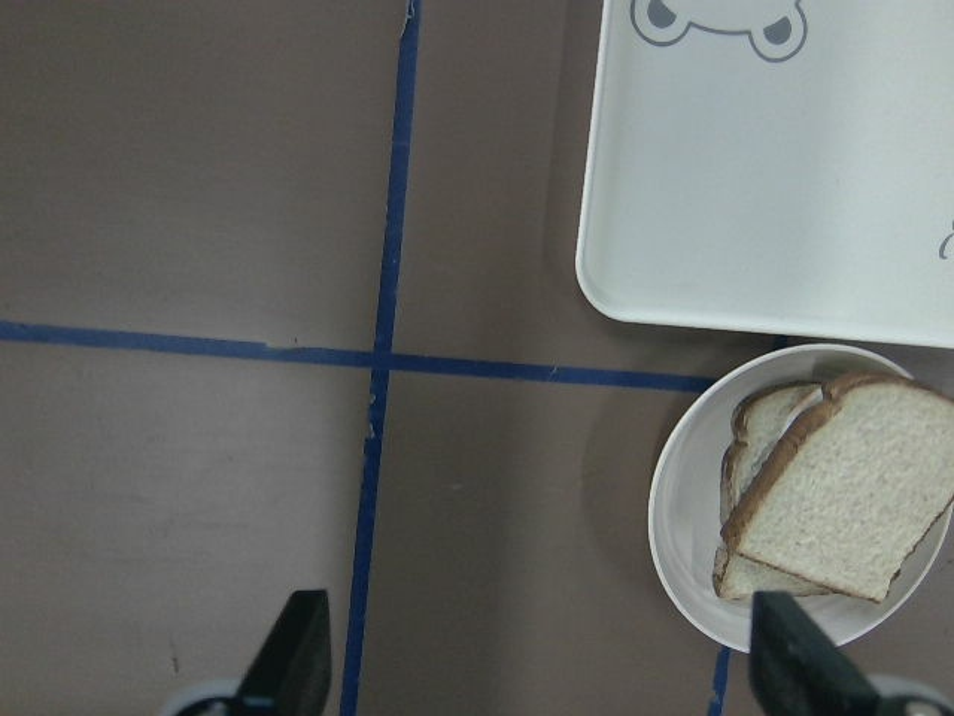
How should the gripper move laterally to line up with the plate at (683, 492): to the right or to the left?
right
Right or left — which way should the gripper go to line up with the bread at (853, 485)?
right
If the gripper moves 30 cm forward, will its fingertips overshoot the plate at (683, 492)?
yes
